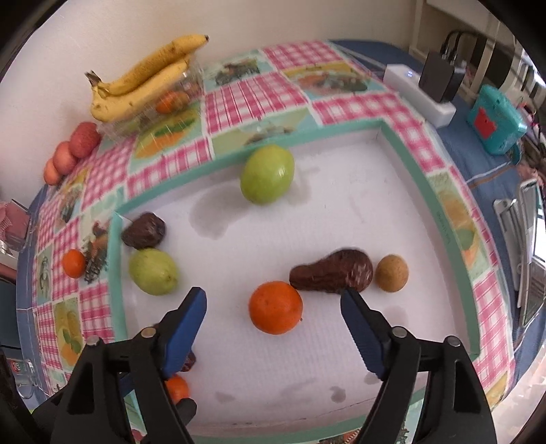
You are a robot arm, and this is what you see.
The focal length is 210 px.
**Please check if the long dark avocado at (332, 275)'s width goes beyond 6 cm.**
no

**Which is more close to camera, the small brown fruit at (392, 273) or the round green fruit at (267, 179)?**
small brown fruit

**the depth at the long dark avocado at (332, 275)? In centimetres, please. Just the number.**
12.6

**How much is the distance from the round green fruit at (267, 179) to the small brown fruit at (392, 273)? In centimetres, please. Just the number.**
11.2

